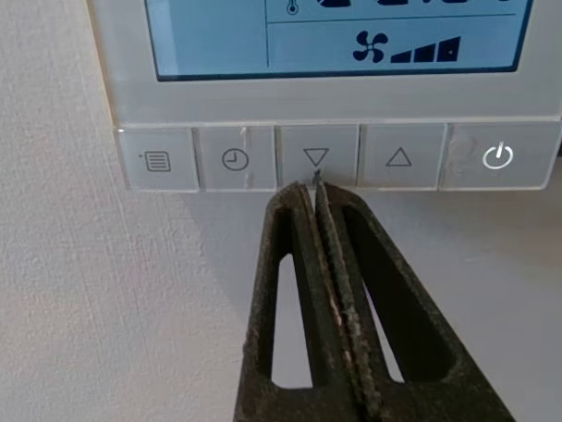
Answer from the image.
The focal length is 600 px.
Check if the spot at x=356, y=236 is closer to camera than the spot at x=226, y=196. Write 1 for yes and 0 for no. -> 1
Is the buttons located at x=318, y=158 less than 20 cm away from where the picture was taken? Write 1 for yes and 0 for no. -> 1
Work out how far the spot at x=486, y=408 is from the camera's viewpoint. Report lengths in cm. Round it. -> 8 cm
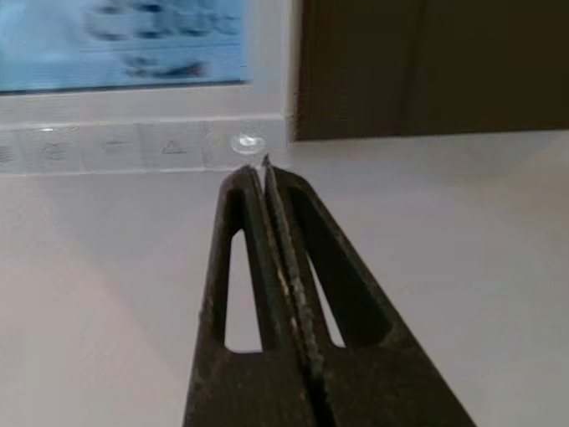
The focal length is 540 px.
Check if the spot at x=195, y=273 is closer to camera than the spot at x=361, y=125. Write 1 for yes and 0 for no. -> 0
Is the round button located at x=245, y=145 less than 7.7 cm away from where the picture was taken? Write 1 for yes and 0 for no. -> 0
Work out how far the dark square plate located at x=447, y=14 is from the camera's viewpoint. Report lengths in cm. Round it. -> 13 cm
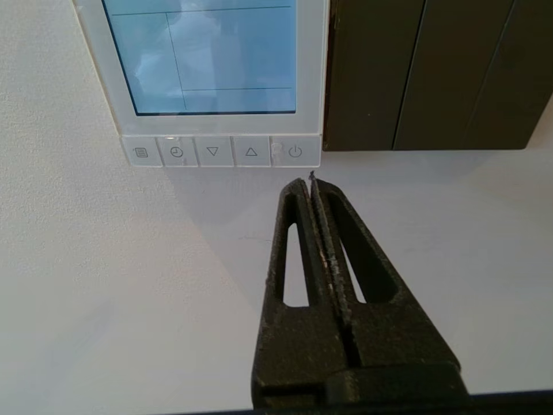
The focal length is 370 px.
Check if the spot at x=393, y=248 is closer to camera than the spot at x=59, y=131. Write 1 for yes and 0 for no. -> 0
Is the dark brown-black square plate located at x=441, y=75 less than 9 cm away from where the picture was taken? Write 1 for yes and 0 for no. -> 0
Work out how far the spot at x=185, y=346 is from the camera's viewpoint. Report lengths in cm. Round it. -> 27 cm
